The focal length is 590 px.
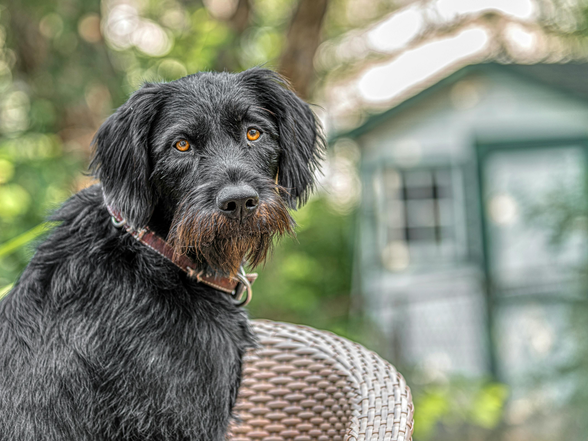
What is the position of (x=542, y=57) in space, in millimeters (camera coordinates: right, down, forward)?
(3526, -2319, 8396)

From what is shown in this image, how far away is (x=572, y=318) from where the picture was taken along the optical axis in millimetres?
5714

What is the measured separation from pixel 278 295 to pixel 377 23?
204 inches

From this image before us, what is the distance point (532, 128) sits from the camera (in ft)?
26.6

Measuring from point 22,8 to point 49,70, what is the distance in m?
0.54

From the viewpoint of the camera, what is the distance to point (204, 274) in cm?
171

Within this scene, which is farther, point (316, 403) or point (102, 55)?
point (102, 55)

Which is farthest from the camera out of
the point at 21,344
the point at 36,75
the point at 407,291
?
the point at 407,291

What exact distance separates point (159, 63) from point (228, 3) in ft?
8.48

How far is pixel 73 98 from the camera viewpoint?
4.83 meters

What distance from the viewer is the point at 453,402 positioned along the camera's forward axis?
5.58m

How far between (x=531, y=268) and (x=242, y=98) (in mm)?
6746

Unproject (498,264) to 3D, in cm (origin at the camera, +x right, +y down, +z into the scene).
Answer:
(280, 60, 811)

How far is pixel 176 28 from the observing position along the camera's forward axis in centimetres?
502

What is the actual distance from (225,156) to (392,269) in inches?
291

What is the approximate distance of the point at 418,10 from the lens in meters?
6.53

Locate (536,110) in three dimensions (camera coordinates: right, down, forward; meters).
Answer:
(3.37, -1.52, 8.21)

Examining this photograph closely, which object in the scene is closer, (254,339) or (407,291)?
(254,339)

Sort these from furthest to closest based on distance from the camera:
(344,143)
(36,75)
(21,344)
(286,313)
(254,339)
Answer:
(344,143) > (286,313) > (36,75) > (254,339) > (21,344)

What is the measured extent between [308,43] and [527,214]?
10.8 feet

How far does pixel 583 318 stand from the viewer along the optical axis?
18.2 feet

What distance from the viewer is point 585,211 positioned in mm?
5747

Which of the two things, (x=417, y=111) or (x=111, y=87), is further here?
(x=417, y=111)
